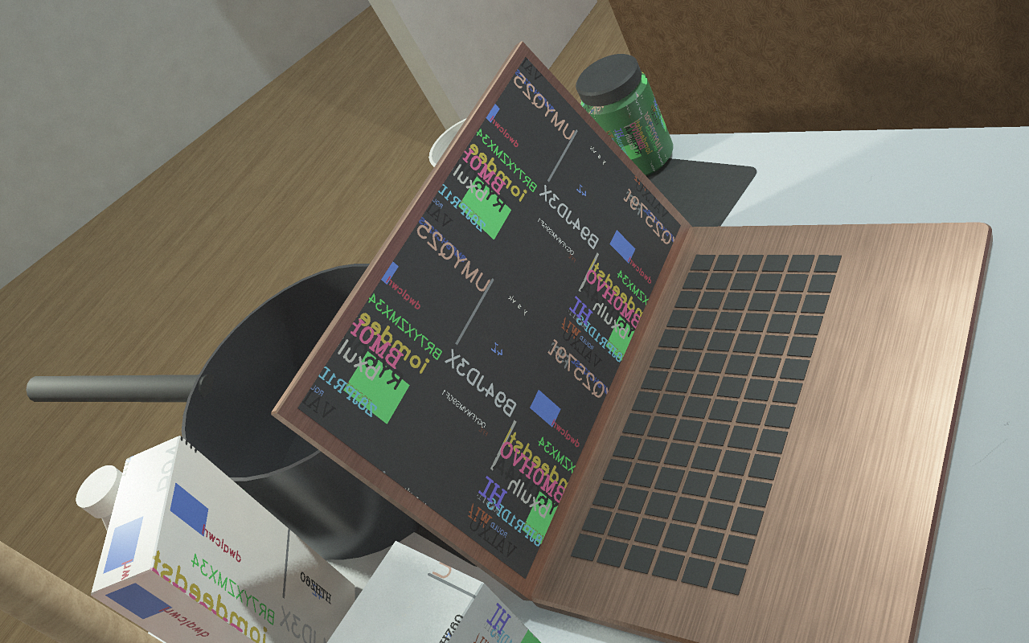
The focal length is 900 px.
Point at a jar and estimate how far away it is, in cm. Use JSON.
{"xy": [626, 109], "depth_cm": 76.4}
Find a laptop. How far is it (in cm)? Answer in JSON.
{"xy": [651, 388], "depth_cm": 63.2}
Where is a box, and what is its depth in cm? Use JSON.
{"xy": [211, 559], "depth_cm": 50.4}
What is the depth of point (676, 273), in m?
0.699
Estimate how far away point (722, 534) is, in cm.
53.4
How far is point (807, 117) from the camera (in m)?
1.110
